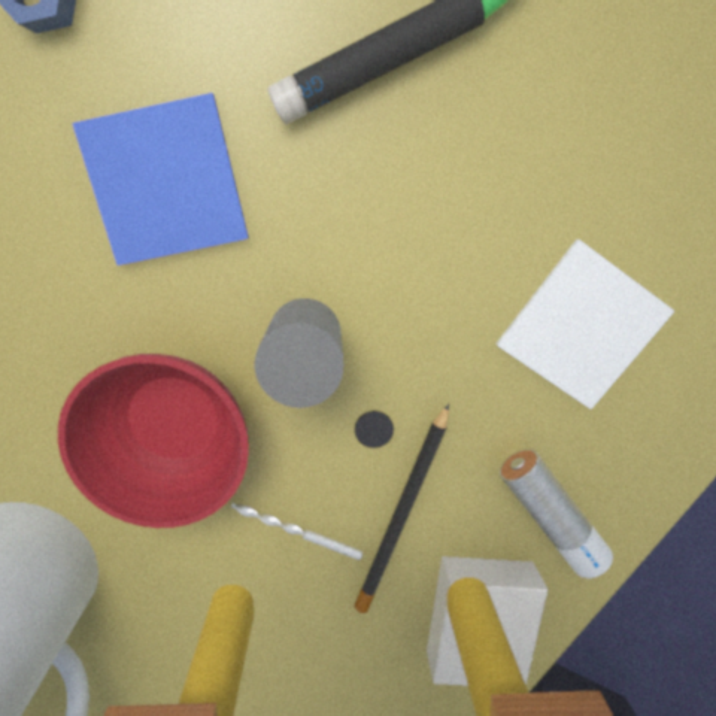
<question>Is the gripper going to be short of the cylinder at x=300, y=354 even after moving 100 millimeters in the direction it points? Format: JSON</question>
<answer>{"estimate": false}</answer>
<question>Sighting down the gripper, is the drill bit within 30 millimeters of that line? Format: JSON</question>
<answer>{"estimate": false}</answer>
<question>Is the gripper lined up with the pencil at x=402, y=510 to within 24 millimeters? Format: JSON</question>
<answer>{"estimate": false}</answer>
